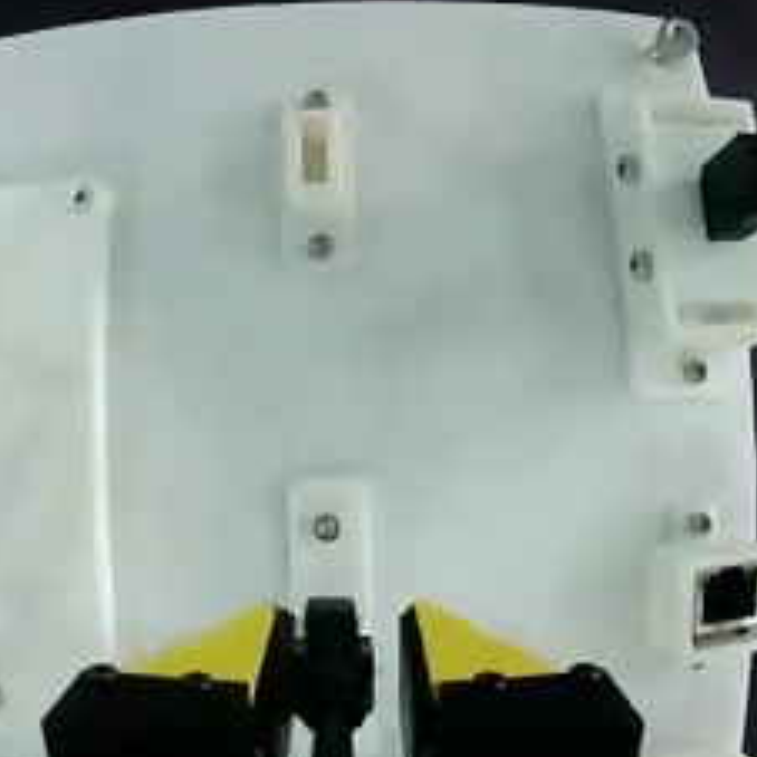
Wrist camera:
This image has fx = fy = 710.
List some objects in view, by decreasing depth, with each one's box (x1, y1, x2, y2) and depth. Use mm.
1. white plastic bracket: [281, 90, 358, 271], 138 mm
2. white plastic bracket: [288, 479, 385, 640], 133 mm

